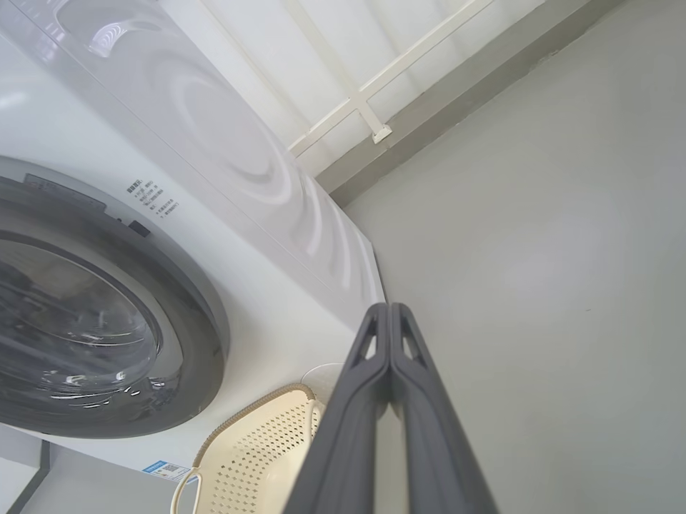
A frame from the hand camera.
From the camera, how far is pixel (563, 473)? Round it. 0.37 metres
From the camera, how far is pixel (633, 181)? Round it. 0.58 metres
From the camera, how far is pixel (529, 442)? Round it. 0.42 metres
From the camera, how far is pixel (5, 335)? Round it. 0.57 metres
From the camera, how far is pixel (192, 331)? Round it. 0.48 metres
